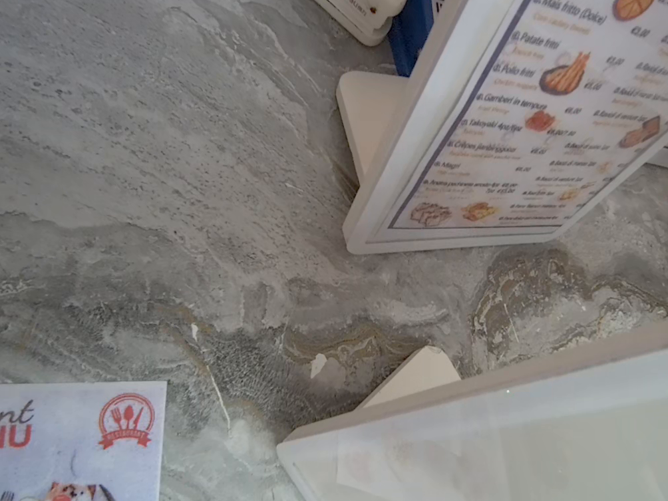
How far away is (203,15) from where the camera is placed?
267 mm

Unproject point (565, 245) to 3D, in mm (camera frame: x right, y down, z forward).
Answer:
(174, -4, 311)

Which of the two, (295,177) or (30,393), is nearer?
(30,393)

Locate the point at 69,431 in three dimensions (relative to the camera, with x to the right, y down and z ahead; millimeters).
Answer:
(-106, 71, 200)

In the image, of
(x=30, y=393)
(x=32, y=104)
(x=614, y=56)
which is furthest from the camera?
(x=32, y=104)

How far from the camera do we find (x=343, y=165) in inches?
10.65

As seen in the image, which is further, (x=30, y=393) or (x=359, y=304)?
(x=359, y=304)

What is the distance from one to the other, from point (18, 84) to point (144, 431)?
153 millimetres

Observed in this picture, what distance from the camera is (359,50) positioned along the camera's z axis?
11.59 inches

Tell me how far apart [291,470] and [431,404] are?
0.11 meters

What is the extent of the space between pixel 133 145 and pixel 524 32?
182mm

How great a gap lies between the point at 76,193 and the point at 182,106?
64mm

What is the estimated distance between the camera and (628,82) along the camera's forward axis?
17.7 cm

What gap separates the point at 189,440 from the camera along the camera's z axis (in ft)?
0.69

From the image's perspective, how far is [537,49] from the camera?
156 millimetres

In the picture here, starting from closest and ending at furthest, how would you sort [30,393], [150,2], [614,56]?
[614,56]
[30,393]
[150,2]

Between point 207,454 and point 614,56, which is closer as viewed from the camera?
point 614,56

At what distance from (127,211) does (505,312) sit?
0.22m

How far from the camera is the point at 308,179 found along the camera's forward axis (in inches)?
10.30

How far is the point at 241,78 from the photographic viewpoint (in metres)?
0.26

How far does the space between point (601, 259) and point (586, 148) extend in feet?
0.47

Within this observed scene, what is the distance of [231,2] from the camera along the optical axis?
275 millimetres

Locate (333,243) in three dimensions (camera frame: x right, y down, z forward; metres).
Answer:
(0.001, -0.002, 0.256)
